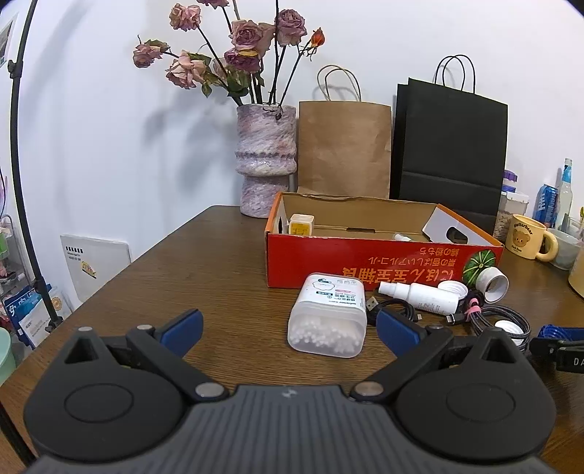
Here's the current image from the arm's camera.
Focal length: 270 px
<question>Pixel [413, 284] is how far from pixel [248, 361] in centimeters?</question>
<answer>20.1 cm</answer>
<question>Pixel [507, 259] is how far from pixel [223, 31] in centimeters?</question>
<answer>84.4 cm</answer>
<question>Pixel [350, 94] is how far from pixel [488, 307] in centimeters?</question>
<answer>52.9 cm</answer>
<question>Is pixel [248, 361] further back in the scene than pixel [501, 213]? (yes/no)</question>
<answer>No</answer>
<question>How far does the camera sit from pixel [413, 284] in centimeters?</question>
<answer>29.2 cm</answer>
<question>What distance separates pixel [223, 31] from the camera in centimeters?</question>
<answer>52.0 cm</answer>
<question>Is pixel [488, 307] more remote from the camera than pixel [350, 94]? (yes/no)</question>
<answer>No</answer>
